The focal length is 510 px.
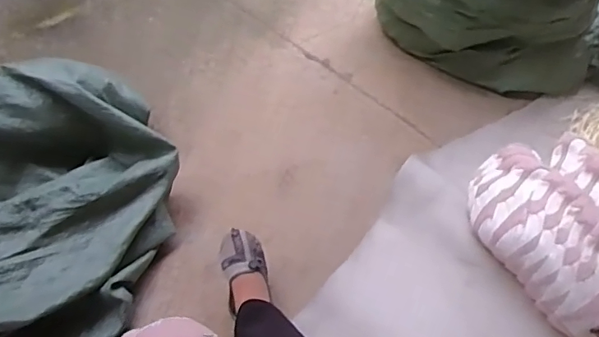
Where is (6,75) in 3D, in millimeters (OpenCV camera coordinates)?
(-608, -193, 1023)

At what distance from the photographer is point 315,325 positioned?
1001 mm

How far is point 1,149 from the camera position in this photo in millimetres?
1021

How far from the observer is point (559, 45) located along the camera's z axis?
52.58 inches

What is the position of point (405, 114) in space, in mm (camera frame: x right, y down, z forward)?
(284, -145, 1390)

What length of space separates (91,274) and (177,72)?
705 millimetres

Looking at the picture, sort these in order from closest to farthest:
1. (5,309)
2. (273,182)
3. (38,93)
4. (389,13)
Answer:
(5,309), (38,93), (273,182), (389,13)

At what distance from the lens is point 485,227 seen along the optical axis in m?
1.033

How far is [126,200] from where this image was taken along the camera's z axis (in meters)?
1.047

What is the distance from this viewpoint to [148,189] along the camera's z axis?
106.2 centimetres

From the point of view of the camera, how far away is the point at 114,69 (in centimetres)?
146.5

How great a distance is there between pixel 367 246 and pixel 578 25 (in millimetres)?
769

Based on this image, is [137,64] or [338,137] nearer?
[338,137]

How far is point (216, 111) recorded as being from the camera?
4.562 feet

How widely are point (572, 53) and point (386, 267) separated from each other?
2.573ft

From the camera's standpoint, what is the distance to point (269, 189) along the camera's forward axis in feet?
3.967

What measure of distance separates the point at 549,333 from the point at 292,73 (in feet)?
3.038

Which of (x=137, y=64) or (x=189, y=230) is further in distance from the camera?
(x=137, y=64)

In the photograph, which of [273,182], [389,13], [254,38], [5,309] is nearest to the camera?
[5,309]

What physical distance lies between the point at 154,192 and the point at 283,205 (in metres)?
0.295

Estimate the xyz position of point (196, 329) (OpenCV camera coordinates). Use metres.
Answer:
(-0.113, 0.176, 0.548)

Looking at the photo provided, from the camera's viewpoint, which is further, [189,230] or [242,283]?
[189,230]

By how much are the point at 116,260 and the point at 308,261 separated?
40.1 centimetres
